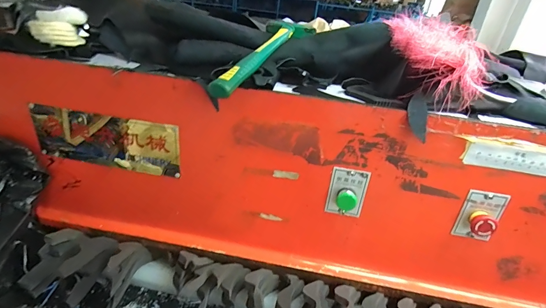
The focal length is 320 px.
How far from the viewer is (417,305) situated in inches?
23.09

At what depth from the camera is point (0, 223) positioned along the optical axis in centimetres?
55.0

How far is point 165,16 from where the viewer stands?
58.9cm

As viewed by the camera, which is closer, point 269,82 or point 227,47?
point 269,82

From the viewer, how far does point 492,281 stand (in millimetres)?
566

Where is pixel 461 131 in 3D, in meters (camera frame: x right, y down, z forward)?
(0.272, -0.032, 0.459)

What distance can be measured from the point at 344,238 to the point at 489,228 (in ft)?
0.74

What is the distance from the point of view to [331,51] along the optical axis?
1.758ft

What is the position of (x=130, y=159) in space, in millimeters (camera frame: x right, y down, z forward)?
(-265, 11, 591)

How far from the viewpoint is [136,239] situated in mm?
640

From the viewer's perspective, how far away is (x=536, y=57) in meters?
0.76

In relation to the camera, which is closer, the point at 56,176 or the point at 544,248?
the point at 544,248

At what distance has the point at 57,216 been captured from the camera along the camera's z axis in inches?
25.74

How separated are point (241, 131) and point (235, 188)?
11.6 centimetres

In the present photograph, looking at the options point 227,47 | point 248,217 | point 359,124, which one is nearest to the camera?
point 359,124

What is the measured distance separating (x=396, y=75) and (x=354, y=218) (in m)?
0.25

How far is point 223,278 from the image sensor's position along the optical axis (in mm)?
582

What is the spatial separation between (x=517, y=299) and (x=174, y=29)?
2.597ft

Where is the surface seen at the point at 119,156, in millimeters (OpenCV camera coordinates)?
(-289, 5, 597)

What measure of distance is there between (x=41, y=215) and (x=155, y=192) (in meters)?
0.24

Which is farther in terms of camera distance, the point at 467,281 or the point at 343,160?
the point at 467,281

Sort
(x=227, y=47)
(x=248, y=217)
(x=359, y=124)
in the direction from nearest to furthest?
1. (x=359, y=124)
2. (x=227, y=47)
3. (x=248, y=217)

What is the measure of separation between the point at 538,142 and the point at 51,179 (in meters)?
0.83
